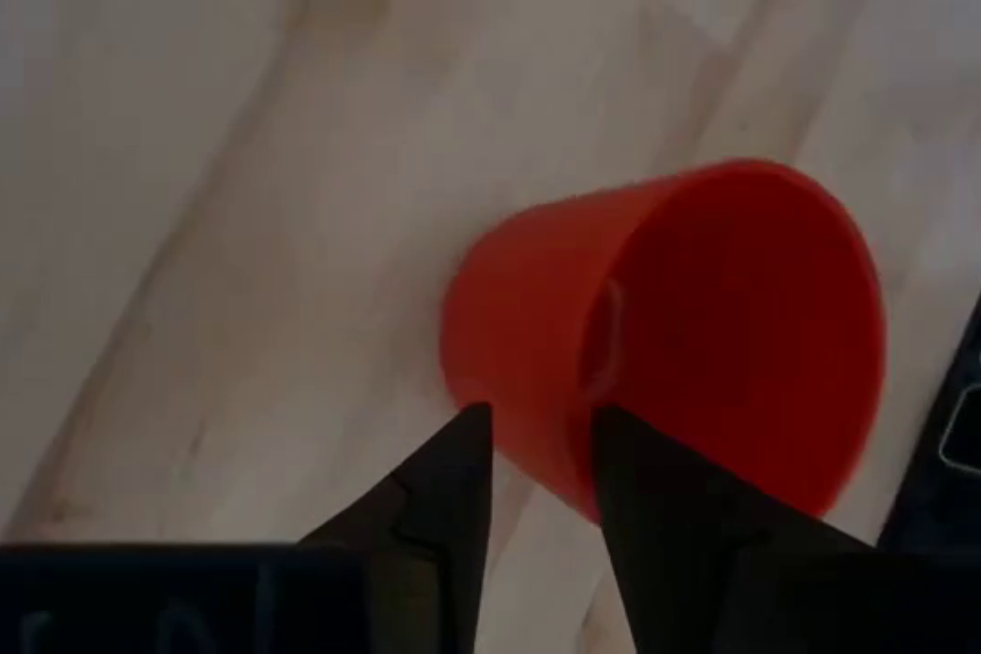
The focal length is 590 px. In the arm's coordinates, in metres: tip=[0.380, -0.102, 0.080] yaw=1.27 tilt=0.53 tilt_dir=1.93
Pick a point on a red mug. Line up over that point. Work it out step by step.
Red mug: at (667, 297)
Where the gripper would land: (536, 431)
Error right in the image ≈ 0.076 m
Error up in the image ≈ 0.028 m
Image right, in the arm's axes = (cos(yaw), sin(yaw)) = (cos(1.27), sin(1.27)) = (0.296, 0.955)
Image up, in the arm's axes = (-sin(yaw), cos(yaw)) = (-0.955, 0.296)
Move = error right × image right + error up × image up = 0.076 × (0.296, 0.955) + 0.028 × (-0.955, 0.296) = (-0.004, 0.081) m
Target = tip + move = (0.380, -0.102) + (-0.004, 0.081) = (0.376, -0.021) m
Distance to move = √((-0.004)² + 0.081²) = 0.081 m
Lined up already (within 0.02 m)? 0.081 ≥ 0.02, so no
